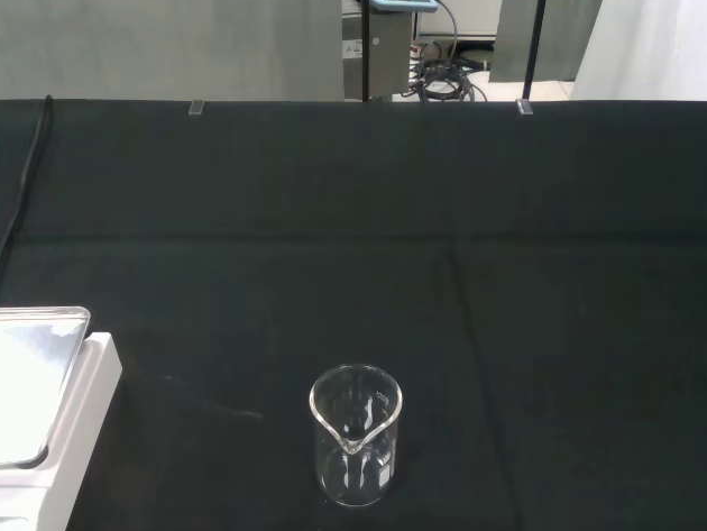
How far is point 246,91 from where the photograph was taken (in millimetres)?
1456

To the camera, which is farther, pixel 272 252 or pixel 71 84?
pixel 71 84

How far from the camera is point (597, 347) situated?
67.3 centimetres

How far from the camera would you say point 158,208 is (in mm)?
841

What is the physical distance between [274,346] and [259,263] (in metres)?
0.128

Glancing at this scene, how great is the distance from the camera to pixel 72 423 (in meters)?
0.544

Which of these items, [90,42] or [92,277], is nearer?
[92,277]

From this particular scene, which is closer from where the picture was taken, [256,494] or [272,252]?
[256,494]

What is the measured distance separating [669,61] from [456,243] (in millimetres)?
893

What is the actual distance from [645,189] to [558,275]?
0.731 ft

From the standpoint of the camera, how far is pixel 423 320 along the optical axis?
0.699 meters

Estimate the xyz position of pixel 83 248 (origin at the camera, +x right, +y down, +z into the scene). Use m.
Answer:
(-0.304, -0.019, 0.780)

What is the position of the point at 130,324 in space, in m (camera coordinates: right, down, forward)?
(-0.223, 0.060, 0.690)

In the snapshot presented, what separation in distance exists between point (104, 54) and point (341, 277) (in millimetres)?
899

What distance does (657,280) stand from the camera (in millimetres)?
749

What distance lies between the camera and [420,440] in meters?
0.590

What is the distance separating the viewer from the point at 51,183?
0.878 m
